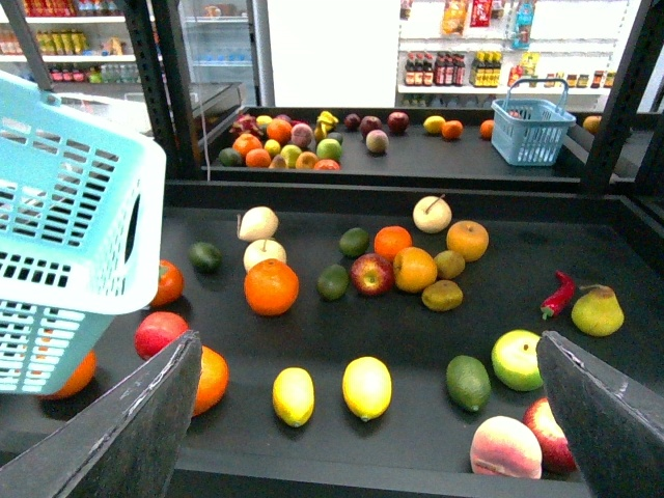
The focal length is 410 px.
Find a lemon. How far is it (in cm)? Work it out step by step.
Location: (293, 395)
Edges: (293, 367), (293, 427)
Size in pixels = 427 − 367 = 60 px
Real size ≈ 8.0 cm
Distance = focal length × real size / size in pixels = 410 × 8.0 / 60 = 54.7 cm
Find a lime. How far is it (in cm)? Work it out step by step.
Location: (332, 281)
Edges: (325, 299), (341, 266)
Size in pixels = √((341 − 325)² + (299 − 266)²) = 37 px
Real size ≈ 7.3 cm
Distance = focal length × real size / size in pixels = 410 × 7.3 / 37 = 80.9 cm
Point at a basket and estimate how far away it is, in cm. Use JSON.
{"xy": [62, 208], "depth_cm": 54.4}
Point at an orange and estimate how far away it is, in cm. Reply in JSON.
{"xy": [271, 286], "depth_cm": 71.0}
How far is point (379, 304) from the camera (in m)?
0.771
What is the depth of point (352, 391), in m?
0.562
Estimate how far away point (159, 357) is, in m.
0.085
